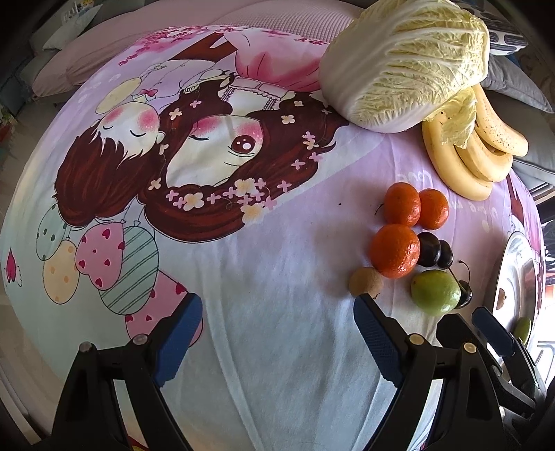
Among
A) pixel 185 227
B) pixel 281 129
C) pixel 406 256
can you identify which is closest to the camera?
pixel 406 256

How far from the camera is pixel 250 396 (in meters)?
0.124

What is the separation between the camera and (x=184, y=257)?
144 mm

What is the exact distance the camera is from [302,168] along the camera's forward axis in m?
0.167

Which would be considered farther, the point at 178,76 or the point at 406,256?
the point at 178,76

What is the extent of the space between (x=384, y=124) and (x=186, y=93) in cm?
19.9

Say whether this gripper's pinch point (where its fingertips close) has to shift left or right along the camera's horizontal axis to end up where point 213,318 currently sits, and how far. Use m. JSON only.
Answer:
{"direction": "left", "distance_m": 0.044}

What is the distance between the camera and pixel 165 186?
156 mm

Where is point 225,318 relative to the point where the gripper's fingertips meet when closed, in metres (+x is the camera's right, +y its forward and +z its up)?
(-0.035, 0.007, -0.021)

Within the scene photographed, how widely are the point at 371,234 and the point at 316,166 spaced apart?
2.82 inches

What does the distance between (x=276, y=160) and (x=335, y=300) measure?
0.120 metres

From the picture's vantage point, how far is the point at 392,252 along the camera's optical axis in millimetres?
128

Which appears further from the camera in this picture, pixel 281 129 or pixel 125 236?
pixel 281 129

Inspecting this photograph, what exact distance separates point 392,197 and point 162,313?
19.4 cm

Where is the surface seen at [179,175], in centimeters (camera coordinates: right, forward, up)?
(-8.2, 15.9, 5.3)

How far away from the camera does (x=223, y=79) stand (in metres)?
0.179

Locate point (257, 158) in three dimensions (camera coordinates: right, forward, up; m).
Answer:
(-0.016, 0.167, 0.067)

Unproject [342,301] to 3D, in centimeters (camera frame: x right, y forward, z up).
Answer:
(4.8, 14.6, -4.7)

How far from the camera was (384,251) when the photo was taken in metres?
0.131

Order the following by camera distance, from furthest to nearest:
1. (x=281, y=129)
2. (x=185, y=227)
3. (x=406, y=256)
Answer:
1. (x=281, y=129)
2. (x=185, y=227)
3. (x=406, y=256)

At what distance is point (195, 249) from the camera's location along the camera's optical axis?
146mm

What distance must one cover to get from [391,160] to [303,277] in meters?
0.142

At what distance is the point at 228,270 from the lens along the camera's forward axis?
14.5cm

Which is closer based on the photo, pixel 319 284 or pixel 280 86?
pixel 319 284

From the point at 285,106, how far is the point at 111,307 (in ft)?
0.792

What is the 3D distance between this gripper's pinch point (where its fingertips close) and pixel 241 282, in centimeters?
2.8

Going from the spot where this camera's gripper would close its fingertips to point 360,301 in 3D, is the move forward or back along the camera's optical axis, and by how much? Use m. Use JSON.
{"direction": "back", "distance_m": 0.026}
